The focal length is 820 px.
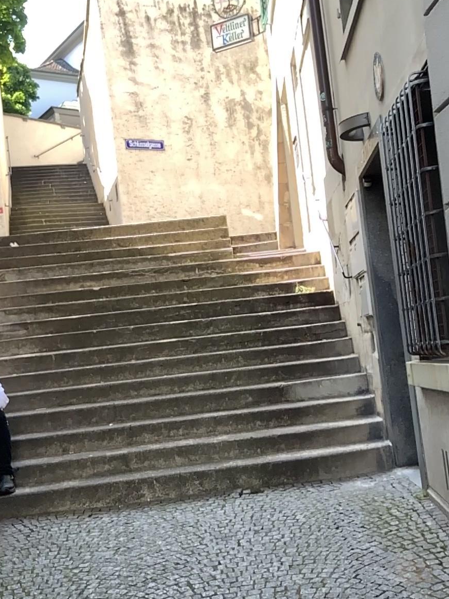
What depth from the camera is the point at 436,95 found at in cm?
356

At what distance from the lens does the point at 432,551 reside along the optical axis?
12.6ft

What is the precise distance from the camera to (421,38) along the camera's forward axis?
3.79 m

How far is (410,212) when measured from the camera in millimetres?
4180

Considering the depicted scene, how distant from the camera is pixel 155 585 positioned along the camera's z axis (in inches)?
153

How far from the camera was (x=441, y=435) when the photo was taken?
13.9 feet

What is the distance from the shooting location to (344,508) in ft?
15.9
